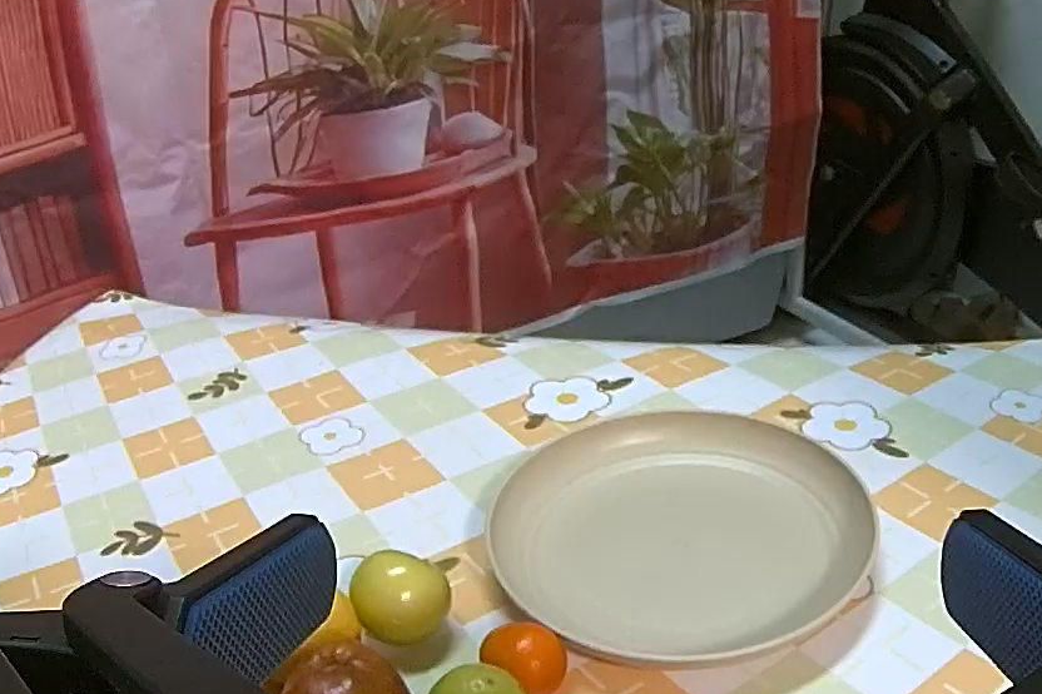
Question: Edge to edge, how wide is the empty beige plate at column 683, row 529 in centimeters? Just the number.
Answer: 19.4

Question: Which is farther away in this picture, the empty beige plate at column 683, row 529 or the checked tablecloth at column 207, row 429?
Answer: checked tablecloth

